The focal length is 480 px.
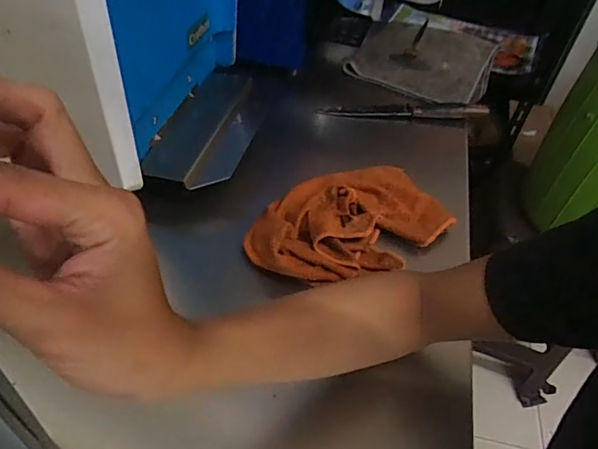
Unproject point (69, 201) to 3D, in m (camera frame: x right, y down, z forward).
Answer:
(-0.078, -0.008, 0.163)

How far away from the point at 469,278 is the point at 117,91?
303 mm

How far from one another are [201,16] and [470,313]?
0.46m

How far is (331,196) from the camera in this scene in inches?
19.67

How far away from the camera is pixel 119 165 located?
0.43 m

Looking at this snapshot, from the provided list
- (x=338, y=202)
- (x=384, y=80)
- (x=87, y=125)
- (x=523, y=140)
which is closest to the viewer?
(x=87, y=125)

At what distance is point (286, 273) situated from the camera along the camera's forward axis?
1.446ft

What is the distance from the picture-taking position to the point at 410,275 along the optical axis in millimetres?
357

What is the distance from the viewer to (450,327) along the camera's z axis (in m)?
0.33

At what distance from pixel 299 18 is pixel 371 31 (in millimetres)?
174

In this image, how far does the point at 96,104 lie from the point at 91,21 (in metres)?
0.07

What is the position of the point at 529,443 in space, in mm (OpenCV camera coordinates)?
(547, 520, 1130)

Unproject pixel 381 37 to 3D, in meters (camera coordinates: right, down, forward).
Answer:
(0.135, -0.305, 0.777)

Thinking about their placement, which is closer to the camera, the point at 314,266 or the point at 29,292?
the point at 29,292

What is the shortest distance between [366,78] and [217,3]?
260mm

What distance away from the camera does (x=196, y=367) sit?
0.688 ft

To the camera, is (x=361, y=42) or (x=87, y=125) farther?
(x=361, y=42)

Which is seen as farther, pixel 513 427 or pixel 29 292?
pixel 513 427

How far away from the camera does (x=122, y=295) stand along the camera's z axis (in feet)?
0.57

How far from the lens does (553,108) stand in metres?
1.53

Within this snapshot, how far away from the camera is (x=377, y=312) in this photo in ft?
1.02

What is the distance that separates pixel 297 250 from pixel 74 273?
28.8 cm

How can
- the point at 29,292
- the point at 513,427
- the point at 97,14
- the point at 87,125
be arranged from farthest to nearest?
1. the point at 513,427
2. the point at 87,125
3. the point at 97,14
4. the point at 29,292
